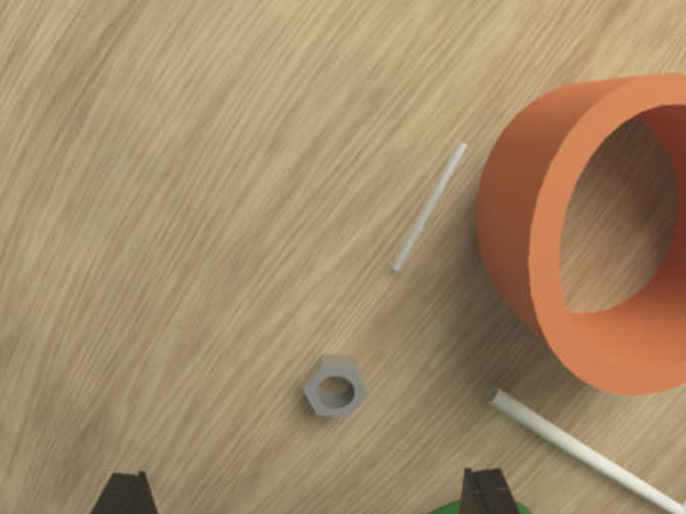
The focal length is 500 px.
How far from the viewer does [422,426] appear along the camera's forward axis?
18.1 centimetres

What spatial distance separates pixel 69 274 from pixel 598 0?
0.210 metres

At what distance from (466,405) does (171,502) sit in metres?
0.131

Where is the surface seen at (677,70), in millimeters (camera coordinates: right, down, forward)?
(122, -70, 148)

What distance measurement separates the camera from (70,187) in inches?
6.12

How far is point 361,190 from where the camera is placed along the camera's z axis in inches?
6.24

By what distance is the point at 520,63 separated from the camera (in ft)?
0.487

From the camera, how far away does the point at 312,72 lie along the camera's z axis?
0.488 feet

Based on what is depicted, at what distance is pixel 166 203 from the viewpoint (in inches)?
6.22

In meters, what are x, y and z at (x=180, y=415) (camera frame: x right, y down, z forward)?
(-0.063, 0.060, 0.178)

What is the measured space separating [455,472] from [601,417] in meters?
0.066

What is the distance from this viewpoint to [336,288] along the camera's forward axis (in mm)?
167

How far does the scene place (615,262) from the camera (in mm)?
166

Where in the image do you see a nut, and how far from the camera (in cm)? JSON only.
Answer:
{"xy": [335, 400], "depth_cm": 17.2}

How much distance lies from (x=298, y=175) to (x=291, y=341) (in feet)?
0.186
